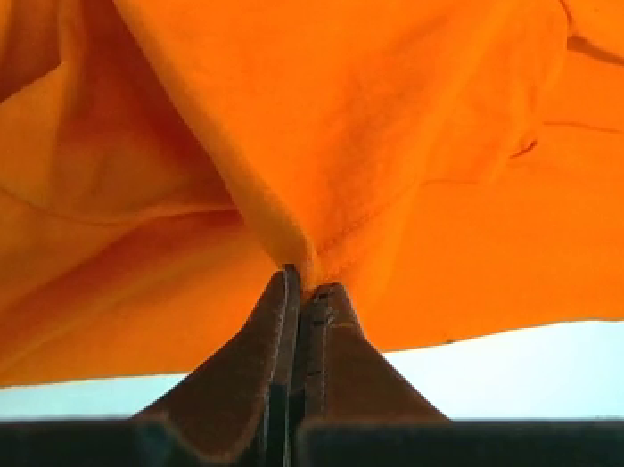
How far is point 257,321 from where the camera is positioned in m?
0.116

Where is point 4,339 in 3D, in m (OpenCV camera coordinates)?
(-0.074, 0.025, 0.172)

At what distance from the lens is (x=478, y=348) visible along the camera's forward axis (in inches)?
11.87

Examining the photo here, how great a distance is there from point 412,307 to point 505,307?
57mm

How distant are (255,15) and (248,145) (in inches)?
1.47

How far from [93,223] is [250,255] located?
0.171 feet

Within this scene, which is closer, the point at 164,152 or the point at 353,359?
the point at 353,359

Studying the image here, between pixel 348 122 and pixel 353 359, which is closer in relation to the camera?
pixel 353 359

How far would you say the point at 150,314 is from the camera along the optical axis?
0.202 metres

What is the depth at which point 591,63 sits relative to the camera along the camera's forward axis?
0.963 feet

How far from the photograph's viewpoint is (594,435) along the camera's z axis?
0.109ft

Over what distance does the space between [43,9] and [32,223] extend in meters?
0.051

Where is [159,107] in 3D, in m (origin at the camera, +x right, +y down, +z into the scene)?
(-0.040, -0.034, 0.187)

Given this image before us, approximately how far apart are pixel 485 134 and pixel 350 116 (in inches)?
2.61

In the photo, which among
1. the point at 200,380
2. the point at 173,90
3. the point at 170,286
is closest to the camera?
the point at 200,380

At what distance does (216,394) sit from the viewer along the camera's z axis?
8.7 centimetres

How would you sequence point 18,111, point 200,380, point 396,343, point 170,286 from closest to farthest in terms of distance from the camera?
point 200,380 → point 18,111 → point 170,286 → point 396,343

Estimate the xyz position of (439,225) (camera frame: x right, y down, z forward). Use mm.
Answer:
(49, -3, 264)

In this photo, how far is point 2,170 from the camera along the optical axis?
0.154m

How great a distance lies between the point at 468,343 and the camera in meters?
0.296

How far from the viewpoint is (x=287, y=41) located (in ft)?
0.643

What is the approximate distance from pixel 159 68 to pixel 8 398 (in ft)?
0.317

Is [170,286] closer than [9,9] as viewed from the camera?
No
